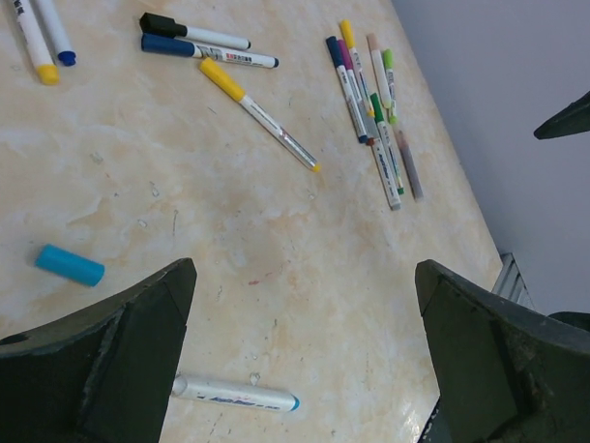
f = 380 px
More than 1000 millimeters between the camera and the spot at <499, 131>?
No.

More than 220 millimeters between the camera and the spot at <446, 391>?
No.

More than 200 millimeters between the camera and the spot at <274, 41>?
Yes.

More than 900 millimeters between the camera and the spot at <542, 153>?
No.

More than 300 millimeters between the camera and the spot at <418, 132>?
Yes.

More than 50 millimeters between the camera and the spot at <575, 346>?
Yes.

